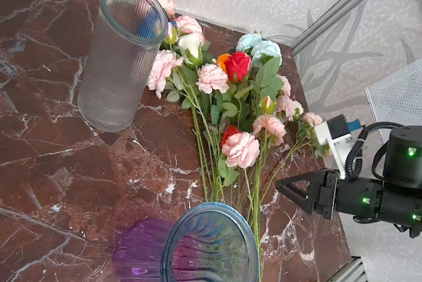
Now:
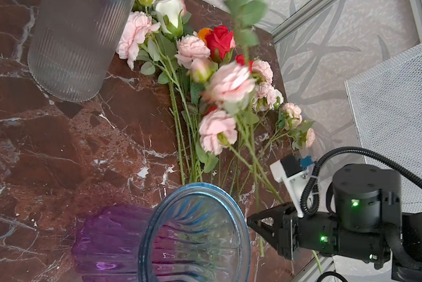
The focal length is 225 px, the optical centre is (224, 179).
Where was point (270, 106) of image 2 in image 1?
[289, 118]
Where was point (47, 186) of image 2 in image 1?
[93, 203]
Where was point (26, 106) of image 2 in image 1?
[77, 139]
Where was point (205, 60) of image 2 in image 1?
[223, 84]
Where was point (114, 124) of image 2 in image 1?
[145, 148]
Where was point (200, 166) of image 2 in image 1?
[220, 180]
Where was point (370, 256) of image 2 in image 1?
moved
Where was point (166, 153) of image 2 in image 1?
[189, 170]
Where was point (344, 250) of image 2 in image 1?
moved
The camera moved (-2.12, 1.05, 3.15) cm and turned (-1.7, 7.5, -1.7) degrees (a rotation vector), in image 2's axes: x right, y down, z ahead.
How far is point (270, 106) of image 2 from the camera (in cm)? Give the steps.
Same point in image 1: (289, 118)
Lens distortion: small, but non-square pixels can throw off triangulation
Depth by eye ≈ 61.1 cm
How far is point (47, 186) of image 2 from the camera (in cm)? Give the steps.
Same point in image 1: (93, 203)
Lens distortion: small
With the camera's turn undone = (93, 203) rotated by (1.7, -7.5, 1.7) degrees = (50, 193)
Disparity in y = 193 - 186 = 7 px, too small to triangulate
Depth by eye ≈ 28.7 cm
